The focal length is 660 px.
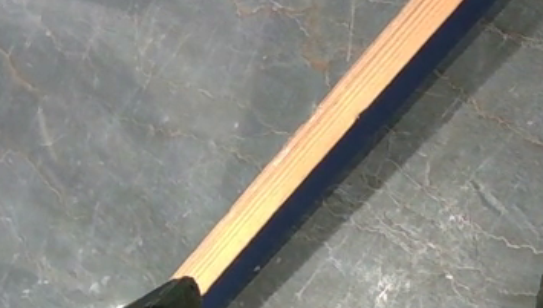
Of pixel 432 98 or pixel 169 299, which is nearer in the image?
pixel 169 299

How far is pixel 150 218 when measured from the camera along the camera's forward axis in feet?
1.015

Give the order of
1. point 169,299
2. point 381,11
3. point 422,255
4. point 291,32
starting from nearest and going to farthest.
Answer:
point 169,299, point 422,255, point 381,11, point 291,32

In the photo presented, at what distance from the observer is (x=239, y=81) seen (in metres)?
0.298

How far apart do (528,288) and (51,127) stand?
0.820ft

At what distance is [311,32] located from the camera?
0.284 metres

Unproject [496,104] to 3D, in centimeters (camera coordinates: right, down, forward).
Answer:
(8.2, -1.8, 23.4)

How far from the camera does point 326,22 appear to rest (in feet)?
0.920

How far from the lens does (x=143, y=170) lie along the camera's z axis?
317 mm

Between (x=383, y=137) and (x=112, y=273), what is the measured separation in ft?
0.474

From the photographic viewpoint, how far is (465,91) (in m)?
0.241

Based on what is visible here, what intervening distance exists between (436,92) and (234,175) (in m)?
0.094

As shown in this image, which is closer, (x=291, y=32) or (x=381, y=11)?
(x=381, y=11)

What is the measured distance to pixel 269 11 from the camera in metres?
0.297

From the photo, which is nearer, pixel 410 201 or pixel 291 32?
pixel 410 201

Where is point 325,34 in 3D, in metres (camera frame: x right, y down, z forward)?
(0.023, -0.049, 0.280)

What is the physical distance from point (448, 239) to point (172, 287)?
0.422ft

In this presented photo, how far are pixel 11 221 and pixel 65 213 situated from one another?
37 millimetres

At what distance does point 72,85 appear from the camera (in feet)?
1.162

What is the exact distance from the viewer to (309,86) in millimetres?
278

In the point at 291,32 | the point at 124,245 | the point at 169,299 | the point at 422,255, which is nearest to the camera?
the point at 169,299

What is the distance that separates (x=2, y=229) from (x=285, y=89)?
17.5 cm

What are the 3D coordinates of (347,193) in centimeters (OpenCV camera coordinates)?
(3.1, 1.6, 25.9)
